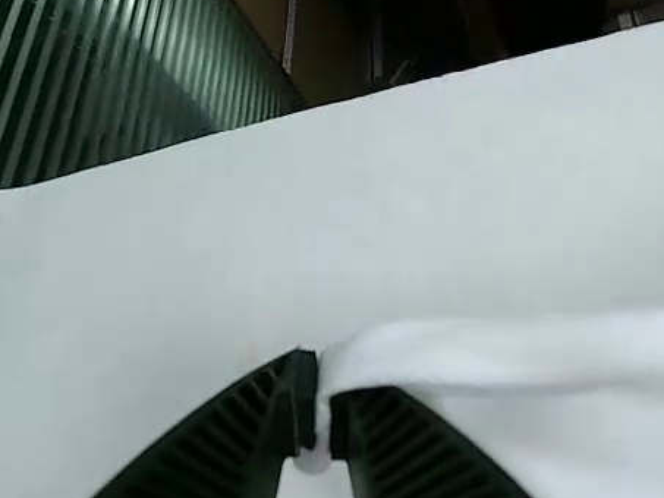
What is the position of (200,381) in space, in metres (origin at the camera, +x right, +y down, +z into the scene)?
(-0.072, 0.072, 0.360)

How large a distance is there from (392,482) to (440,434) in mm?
13

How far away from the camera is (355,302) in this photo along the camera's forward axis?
346mm

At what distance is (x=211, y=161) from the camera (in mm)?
440

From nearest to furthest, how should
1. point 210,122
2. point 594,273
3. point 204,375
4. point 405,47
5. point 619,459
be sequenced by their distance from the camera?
point 619,459, point 594,273, point 204,375, point 210,122, point 405,47

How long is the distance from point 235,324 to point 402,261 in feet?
0.328

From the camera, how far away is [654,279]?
293 millimetres

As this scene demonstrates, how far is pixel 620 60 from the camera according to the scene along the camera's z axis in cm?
35.5

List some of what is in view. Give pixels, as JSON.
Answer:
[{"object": "white shirt", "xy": [587, 403]}]

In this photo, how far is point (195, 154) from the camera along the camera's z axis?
45.0 centimetres

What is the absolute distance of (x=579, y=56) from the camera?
36.8 centimetres

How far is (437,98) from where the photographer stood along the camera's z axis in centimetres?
39.2

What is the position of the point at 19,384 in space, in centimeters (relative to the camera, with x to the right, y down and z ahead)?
(-19.0, 8.3, 41.0)

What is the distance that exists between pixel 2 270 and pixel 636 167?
0.408 metres

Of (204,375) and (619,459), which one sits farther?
(204,375)

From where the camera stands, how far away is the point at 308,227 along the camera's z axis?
15.04 inches

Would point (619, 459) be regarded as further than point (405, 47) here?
No

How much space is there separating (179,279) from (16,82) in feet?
1.450
